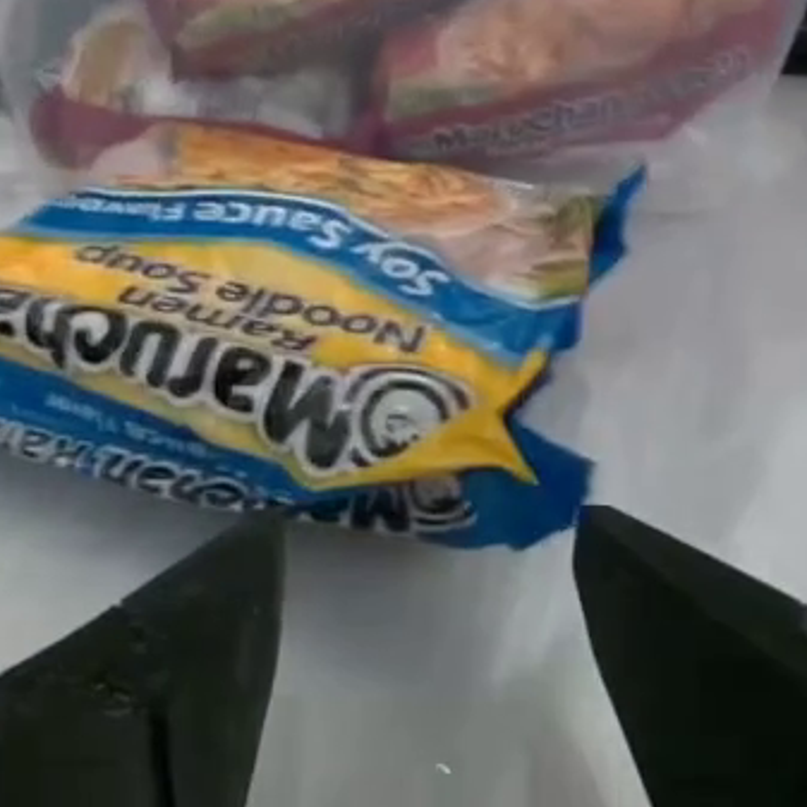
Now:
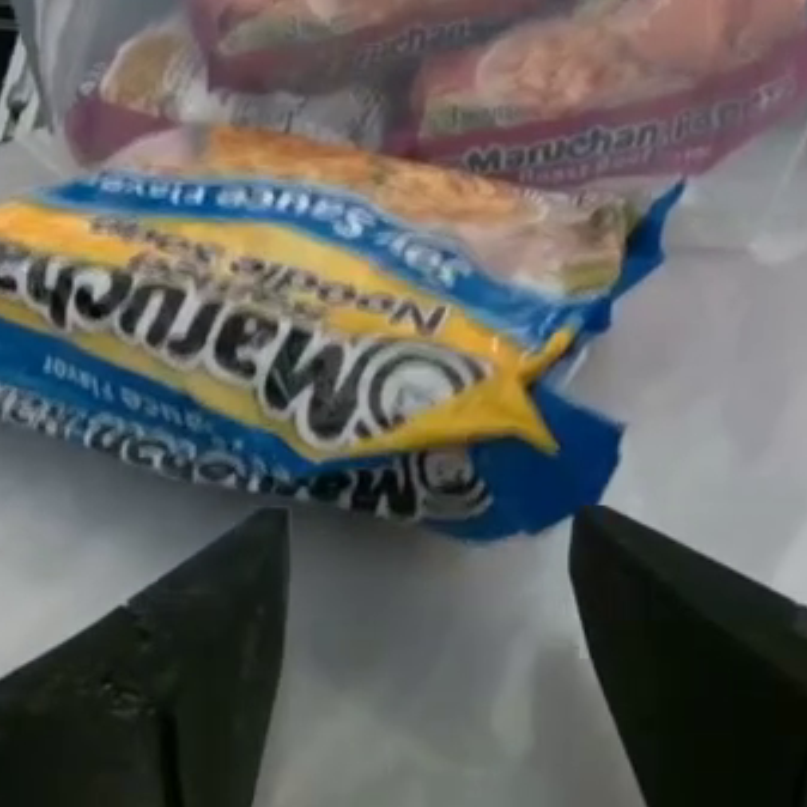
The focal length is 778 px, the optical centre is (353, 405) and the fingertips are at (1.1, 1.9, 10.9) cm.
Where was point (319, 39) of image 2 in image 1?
[280, 23]
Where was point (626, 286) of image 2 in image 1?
[595, 279]
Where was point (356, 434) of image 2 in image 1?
[351, 463]
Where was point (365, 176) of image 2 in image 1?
[337, 182]
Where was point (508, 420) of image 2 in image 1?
[492, 455]
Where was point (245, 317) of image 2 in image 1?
[239, 354]
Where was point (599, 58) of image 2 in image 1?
[559, 33]
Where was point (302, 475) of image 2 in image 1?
[303, 500]
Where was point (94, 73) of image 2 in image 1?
[53, 64]
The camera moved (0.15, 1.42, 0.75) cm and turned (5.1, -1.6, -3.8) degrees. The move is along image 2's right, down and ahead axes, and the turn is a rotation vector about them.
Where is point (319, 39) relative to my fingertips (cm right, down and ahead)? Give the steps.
Same point in image 1: (280, 23)
Lens distortion: small
Corrected for the turn = (280, 23) rotated by (-5.1, 1.6, 3.8) degrees = (326, 103)
Parallax in y = 103 - 39 = 64 px
Pixels from centre = 103 - 405 = -302 px
Depth = (focal length * move down - pixels from centre * move ahead) / parallax = (778 * 1.42 - (-302) * 0.75) / 64 = (1104.76 - (-226.5)) / 64 = 1331.26 / 64 = 20.8 cm
Right of the camera = (x - centre x) * depth / focal length = (319 - 353) * 20.8 / 778 = -0.9 cm
Down from the camera = (y - centre y) * depth / focal length = (39 - 405) * 20.8 / 778 = -9.8 cm
Offset = (right, down, depth) - fingertips = (-0.9, -9.8, 20.8) - (1.1, 1.9, 10.9) = (-2.0, -11.7, 9.9) cm
Is that point where the fingertips would close? no
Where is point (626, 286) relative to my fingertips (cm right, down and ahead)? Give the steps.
Same point in image 1: (595, 279)
Lens distortion: small
Corrected for the turn = (595, 279) rotated by (-5.1, 1.6, 3.8) degrees = (622, 365)
Parallax in y = 365 - 286 = 79 px
Pixels from centre = 365 - 405 = -40 px
Depth = (focal length * move down - pixels from centre * move ahead) / parallax = (778 * 1.42 - (-40) * 0.75) / 79 = (1104.76 - (-30)) / 79 = 1134.76 / 79 = 14.4 cm
Right of the camera = (x - centre x) * depth / focal length = (626 - 353) * 14.4 / 778 = 5.1 cm
Down from the camera = (y - centre y) * depth / focal length = (286 - 405) * 14.4 / 778 = -2.2 cm
Offset = (right, down, depth) - fingertips = (5.1, -2.2, 14.4) - (1.1, 1.9, 10.9) = (4.0, -4.1, 3.5) cm
Is that point where the fingertips would close? no
